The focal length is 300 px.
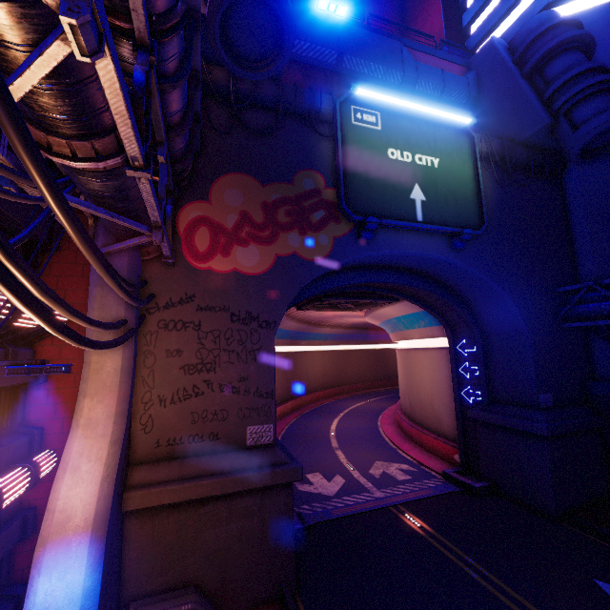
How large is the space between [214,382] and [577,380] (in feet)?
60.6

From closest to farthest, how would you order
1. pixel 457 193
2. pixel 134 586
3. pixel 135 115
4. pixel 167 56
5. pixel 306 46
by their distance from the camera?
pixel 135 115, pixel 167 56, pixel 134 586, pixel 457 193, pixel 306 46

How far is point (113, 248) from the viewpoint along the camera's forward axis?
798 cm

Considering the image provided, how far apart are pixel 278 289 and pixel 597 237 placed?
1817 cm

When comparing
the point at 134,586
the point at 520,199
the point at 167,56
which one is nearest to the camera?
the point at 167,56

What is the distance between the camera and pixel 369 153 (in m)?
13.1

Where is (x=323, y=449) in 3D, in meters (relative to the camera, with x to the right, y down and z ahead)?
(1.49, 11.60, 24.50)

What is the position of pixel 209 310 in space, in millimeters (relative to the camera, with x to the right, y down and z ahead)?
(-3347, 183, 10656)

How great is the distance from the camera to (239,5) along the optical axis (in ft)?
28.2

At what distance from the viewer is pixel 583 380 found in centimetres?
1634

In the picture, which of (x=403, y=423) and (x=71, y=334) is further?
(x=403, y=423)

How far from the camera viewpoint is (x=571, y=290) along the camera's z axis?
56.1 feet

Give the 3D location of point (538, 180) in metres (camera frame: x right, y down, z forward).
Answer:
(13.44, -7.17, 17.59)

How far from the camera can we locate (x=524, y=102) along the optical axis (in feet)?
54.0

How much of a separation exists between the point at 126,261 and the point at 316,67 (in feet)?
48.8

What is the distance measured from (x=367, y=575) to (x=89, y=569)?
30.4ft

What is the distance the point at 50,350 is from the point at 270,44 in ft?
41.2

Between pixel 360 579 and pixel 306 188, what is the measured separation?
14.6 meters

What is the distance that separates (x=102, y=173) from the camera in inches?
209

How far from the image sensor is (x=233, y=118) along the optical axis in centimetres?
1161

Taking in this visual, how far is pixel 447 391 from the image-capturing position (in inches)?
842

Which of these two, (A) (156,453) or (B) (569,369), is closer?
(A) (156,453)

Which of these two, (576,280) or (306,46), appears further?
(576,280)
